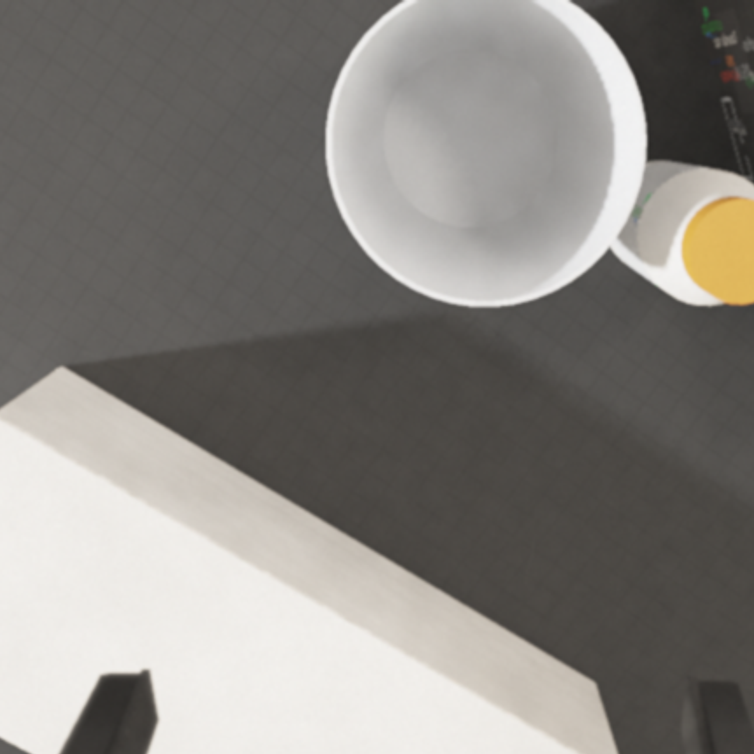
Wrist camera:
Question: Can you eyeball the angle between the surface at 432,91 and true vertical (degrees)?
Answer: 90 deg

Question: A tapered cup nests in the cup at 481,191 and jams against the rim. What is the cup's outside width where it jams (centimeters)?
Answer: 8.9 centimeters

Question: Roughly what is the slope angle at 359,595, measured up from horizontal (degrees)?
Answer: 90 deg

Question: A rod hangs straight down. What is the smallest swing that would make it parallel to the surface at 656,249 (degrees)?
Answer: 18 deg

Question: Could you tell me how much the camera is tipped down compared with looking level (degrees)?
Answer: 78 deg

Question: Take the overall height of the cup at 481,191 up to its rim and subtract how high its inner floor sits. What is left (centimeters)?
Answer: 11.0 centimeters

